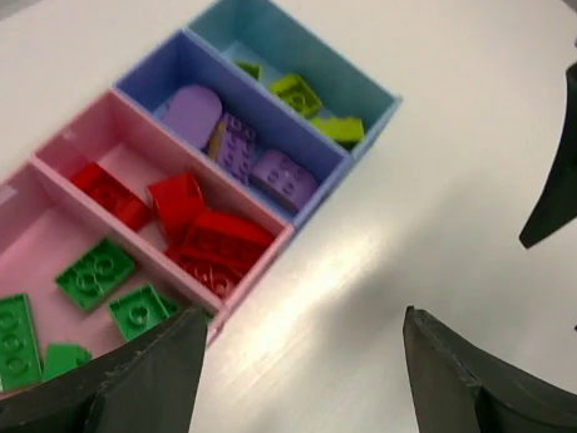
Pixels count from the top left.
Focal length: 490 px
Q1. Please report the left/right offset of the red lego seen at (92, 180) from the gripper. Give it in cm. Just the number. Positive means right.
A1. -16.8

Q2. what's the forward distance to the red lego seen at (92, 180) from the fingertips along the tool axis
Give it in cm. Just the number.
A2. 20.4

